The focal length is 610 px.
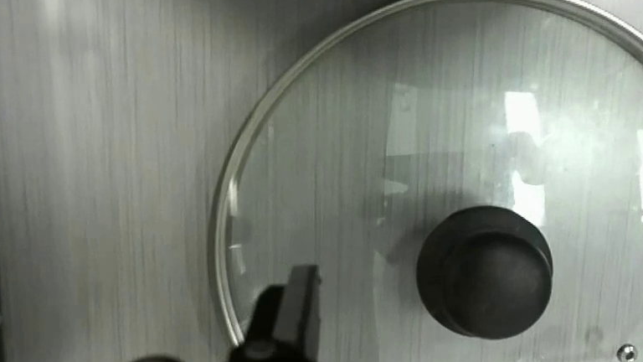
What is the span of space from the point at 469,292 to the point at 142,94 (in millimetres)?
181

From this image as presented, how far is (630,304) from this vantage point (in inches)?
11.84

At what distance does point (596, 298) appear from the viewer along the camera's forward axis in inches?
11.89

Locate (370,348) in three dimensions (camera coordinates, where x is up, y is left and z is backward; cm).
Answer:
(-8.7, -2.6, -31.5)

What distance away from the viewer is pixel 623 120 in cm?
28.9

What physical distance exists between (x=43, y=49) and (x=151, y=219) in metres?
0.095

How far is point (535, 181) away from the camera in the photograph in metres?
0.297

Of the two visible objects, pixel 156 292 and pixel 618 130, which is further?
pixel 156 292

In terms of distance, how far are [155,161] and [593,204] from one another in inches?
8.56

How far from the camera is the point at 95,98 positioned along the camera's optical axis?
0.309 m

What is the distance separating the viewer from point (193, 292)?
0.317 meters

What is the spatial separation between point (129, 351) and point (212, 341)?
43 millimetres

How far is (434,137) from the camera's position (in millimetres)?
298

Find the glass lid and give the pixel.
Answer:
[350,193]

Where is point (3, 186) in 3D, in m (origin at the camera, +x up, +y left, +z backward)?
(-0.003, 0.156, -0.317)

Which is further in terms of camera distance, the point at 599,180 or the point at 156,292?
the point at 156,292

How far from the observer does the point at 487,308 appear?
0.835ft
